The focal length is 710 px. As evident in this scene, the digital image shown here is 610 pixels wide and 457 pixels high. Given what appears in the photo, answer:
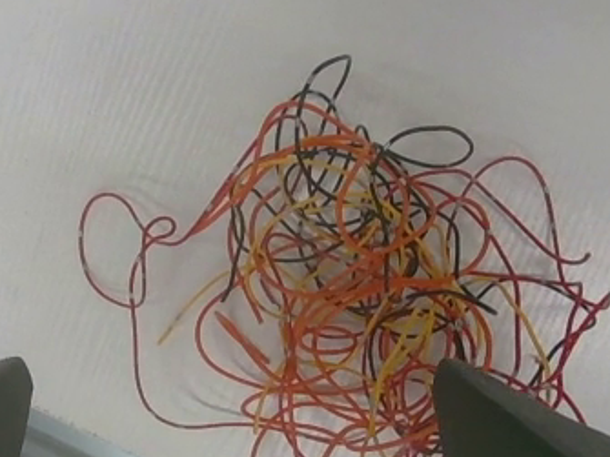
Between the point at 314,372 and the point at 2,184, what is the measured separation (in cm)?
16.2

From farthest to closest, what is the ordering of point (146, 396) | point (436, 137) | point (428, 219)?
point (146, 396)
point (436, 137)
point (428, 219)

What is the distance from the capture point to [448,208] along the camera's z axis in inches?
11.13

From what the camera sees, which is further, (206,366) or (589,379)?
(206,366)

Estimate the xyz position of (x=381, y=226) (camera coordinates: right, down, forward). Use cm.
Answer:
(2.8, -0.1, 26.7)

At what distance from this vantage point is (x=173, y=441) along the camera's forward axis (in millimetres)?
303

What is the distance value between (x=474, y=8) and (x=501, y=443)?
0.676 ft

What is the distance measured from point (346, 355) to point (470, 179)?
82 millimetres

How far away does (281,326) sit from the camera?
29.1cm

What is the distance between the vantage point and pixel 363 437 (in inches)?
11.56

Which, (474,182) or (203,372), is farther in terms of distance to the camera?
(203,372)

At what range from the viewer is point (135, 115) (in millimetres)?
301

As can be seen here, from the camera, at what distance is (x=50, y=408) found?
30.9cm

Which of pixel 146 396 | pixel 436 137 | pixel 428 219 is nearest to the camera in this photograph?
pixel 428 219

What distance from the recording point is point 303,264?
287 millimetres

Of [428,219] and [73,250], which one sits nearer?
[428,219]

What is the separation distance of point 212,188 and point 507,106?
120 millimetres

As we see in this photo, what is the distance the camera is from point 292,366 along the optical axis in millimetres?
287

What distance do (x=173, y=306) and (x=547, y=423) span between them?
0.21m

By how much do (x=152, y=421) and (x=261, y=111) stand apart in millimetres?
142

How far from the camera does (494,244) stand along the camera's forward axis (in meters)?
0.28

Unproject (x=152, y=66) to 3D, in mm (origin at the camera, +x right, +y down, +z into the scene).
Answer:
(-65, -68, 300)

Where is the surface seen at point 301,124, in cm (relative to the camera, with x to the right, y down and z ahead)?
(-0.2, -4.2, 29.0)
